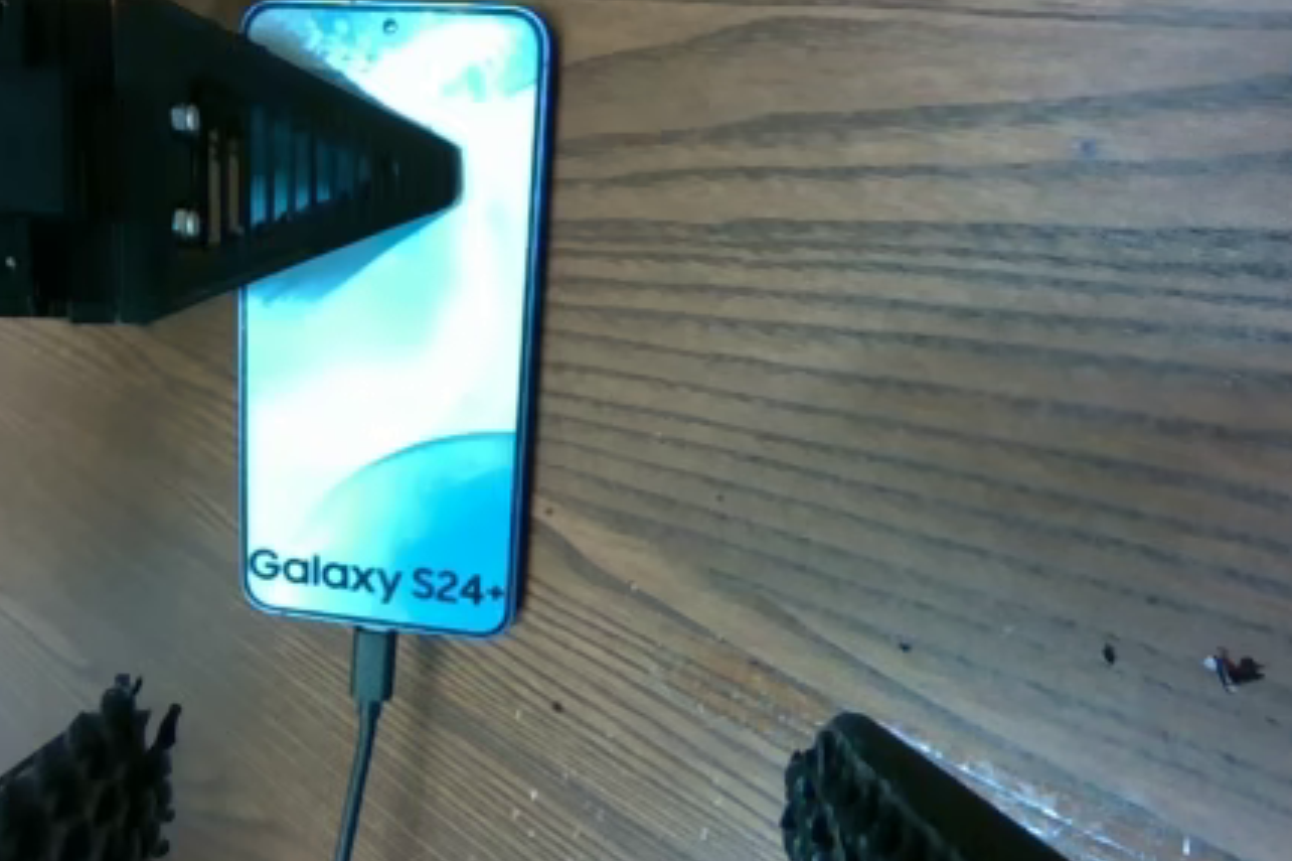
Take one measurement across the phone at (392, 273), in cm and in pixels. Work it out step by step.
True size: about 15.8 cm
Edge pixels: (385, 625), (399, 3)
Size in the image = sqrt((399 - 385)^2 + (625 - 3)^2) = 622 px
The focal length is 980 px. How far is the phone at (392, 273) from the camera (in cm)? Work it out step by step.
Distance from the camera = focal length * true size / size in the image = 980 * 15.8 / 622 = 24.9 cm
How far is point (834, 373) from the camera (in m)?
0.199
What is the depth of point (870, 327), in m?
0.193
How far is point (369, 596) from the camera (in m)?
0.265
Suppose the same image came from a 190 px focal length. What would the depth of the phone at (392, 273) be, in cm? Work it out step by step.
Distance from the camera = focal length * true size / size in the image = 190 * 15.8 / 622 = 4.8 cm
